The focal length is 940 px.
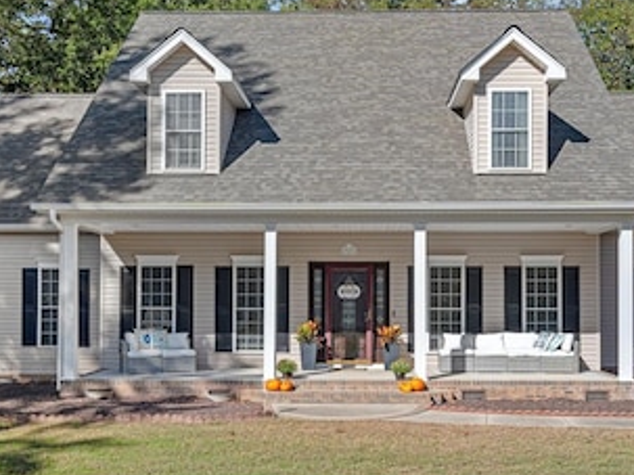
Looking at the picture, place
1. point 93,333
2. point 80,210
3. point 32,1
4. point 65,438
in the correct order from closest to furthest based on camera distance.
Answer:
point 65,438 < point 80,210 < point 93,333 < point 32,1

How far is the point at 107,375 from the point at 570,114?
10.2 m

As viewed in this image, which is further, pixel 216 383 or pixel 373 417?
pixel 216 383

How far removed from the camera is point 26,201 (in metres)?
19.6

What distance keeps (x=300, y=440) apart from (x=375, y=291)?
719 cm

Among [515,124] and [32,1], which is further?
[32,1]

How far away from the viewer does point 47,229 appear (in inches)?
747

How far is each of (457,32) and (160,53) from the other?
24.5ft

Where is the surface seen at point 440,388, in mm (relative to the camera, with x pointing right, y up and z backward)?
(2099, -2559, -15731)

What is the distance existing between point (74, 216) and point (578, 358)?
941 cm

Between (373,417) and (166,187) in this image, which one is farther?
(166,187)

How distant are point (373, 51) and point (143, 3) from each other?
13.3m

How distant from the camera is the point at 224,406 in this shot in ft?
48.2

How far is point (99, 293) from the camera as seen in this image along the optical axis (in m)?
18.9

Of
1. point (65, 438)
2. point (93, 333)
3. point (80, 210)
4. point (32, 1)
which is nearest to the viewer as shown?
point (65, 438)

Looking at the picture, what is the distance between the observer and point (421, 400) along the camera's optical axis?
15067 mm

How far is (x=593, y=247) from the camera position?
60.7 feet

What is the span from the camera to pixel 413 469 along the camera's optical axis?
32.4 ft

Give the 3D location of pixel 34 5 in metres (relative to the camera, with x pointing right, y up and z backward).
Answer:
(-8.30, 6.81, -28.18)

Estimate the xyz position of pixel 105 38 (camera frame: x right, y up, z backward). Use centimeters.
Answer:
(-652, 613, -2950)

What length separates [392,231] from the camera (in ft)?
54.0

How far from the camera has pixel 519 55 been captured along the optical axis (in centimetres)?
1698

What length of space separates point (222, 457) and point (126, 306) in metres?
8.46
